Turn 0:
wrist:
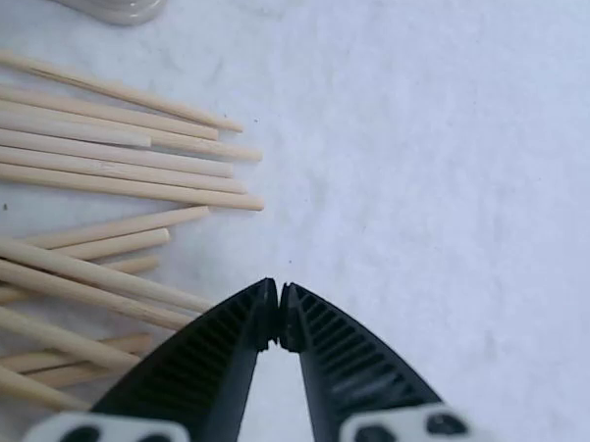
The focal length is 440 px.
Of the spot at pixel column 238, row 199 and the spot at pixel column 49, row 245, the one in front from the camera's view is the spot at pixel column 49, row 245.
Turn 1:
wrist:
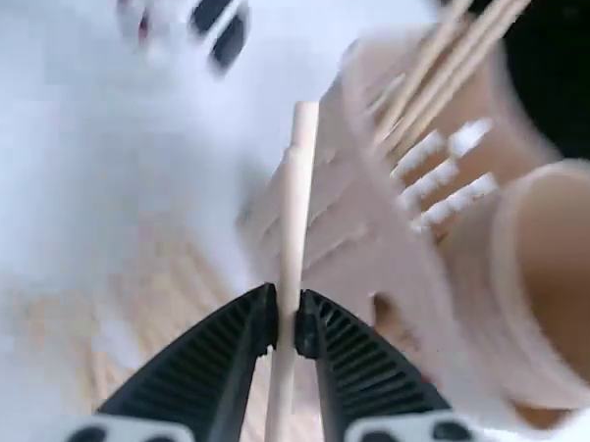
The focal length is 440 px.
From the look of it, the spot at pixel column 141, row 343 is 25 centimetres from the camera.
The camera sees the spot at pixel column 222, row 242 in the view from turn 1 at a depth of 29 centimetres.
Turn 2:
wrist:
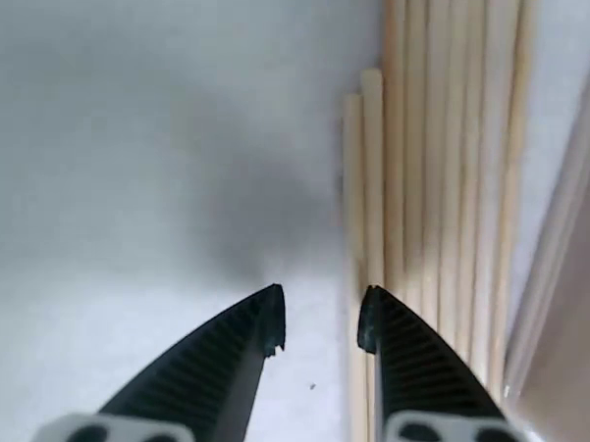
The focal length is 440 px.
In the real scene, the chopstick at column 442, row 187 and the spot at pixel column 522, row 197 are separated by 3 centimetres, point to point.
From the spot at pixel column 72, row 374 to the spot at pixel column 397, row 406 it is 9 centimetres.
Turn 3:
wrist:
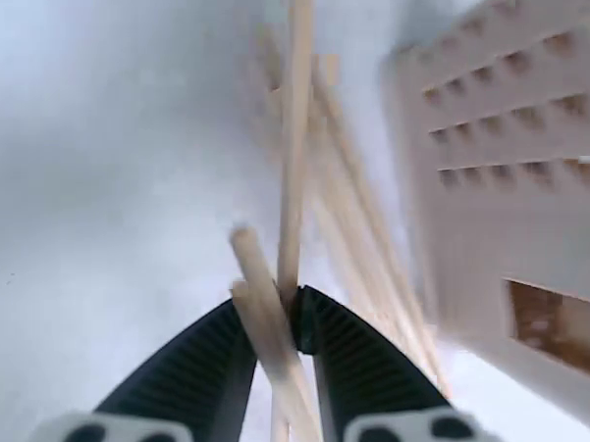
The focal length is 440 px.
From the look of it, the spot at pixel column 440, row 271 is 19 centimetres from the camera.
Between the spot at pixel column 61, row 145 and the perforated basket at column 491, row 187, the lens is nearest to the perforated basket at column 491, row 187.
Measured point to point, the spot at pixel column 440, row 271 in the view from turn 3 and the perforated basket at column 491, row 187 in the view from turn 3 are 6 centimetres apart.
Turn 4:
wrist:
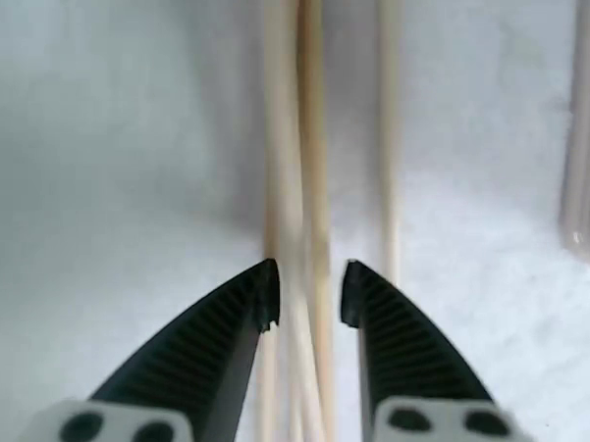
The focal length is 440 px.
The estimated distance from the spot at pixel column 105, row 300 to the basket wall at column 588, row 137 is 17 centimetres.
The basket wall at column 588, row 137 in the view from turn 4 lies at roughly 14 centimetres from the camera.
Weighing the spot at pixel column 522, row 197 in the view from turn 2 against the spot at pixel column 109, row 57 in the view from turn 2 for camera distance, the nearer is the spot at pixel column 109, row 57 in the view from turn 2.
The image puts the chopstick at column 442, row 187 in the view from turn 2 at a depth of 13 centimetres.
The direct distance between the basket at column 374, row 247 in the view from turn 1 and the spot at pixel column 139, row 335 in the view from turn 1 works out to 15 centimetres.
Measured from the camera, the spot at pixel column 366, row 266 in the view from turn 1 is 19 centimetres away.
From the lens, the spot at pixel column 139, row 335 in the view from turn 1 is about 26 centimetres away.
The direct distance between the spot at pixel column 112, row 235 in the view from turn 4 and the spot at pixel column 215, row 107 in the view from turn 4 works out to 5 centimetres.
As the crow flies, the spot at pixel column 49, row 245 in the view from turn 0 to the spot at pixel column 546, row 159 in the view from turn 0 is 22 centimetres.
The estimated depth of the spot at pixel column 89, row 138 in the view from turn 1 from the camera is 29 centimetres.
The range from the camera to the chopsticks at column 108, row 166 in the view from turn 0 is 15 centimetres.
